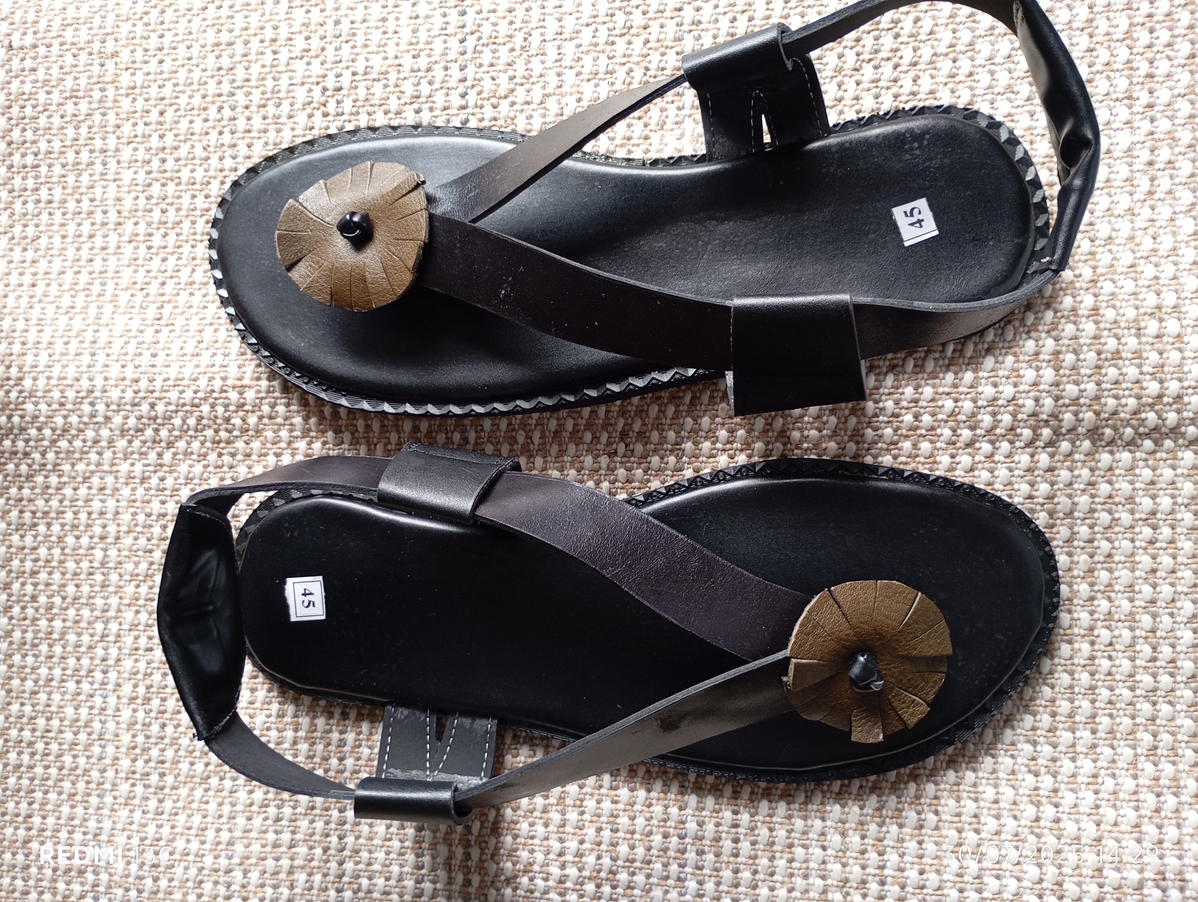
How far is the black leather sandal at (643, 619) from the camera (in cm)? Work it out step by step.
Edge pixels: (157, 624), (1039, 658)
Physical size ≈ 30.1 cm
Size in the image = √((1039 − 157)² + (658 − 624)²) = 883 px
Focal length ≈ 970 px
Depth = focal length × physical size / size in the image = 970 × 30.1 / 883 = 33.1 cm
